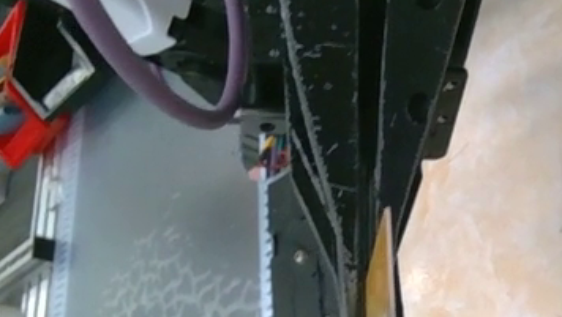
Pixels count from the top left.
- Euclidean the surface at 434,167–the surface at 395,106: 25.3cm.
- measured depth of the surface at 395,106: 20.1cm.
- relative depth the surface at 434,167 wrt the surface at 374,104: 23.9cm.
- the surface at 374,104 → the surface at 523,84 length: 23.8cm.
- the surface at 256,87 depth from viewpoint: 25.0cm.
